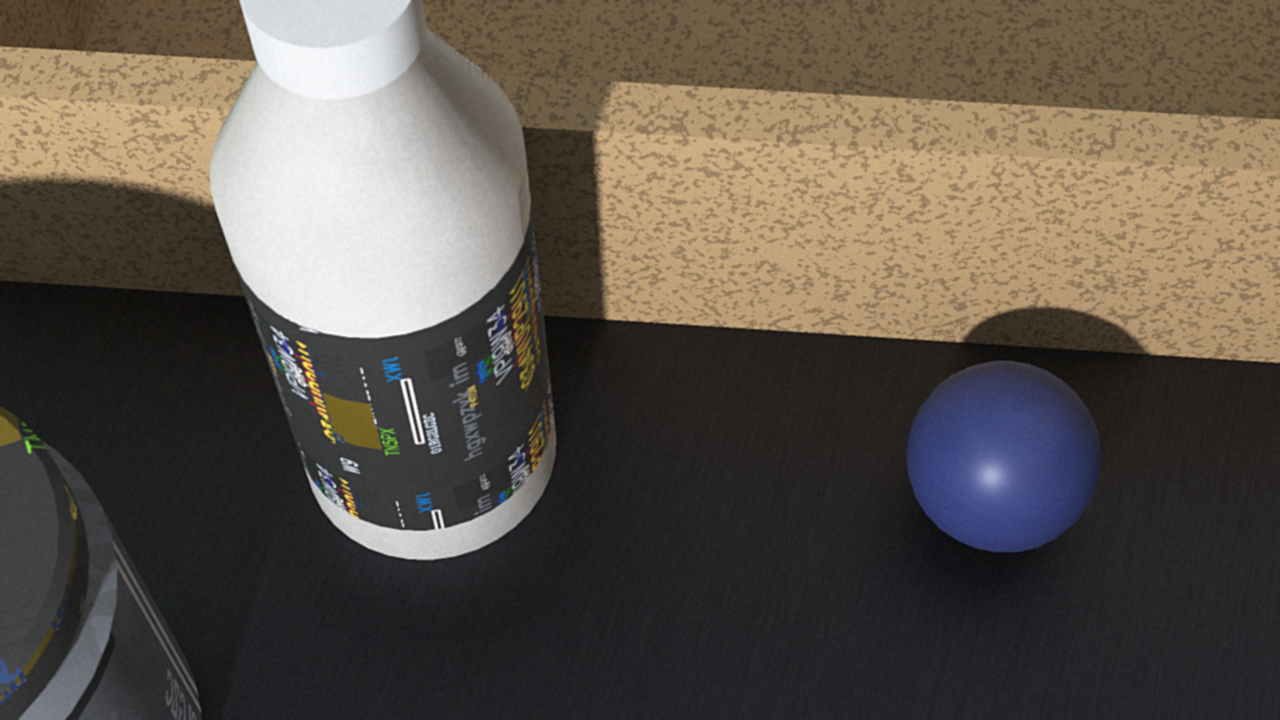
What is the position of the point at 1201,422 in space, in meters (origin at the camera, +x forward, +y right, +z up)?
(0.462, 0.134, -0.015)

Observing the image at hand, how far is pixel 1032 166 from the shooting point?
41.3 cm

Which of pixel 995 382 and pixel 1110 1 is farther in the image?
pixel 1110 1

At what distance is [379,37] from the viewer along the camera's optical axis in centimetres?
31.9

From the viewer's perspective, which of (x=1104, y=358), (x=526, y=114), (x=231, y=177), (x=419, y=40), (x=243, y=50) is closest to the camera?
(x=419, y=40)

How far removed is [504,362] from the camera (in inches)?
15.48

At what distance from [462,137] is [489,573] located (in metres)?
0.13

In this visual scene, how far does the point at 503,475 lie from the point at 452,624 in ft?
0.12

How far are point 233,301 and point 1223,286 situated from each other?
239 millimetres

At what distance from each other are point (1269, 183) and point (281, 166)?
0.21 metres

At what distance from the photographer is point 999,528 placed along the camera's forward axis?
41.9 centimetres

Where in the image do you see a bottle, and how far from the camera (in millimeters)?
[390, 272], 349 millimeters

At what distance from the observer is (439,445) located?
40.3cm

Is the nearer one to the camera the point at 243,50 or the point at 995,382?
the point at 995,382

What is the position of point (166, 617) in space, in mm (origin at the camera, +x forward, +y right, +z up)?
(440, -108, -59)

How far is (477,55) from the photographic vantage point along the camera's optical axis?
1.709 feet

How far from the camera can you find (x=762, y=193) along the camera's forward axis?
43.0 cm

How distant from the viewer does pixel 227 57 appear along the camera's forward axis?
522 millimetres
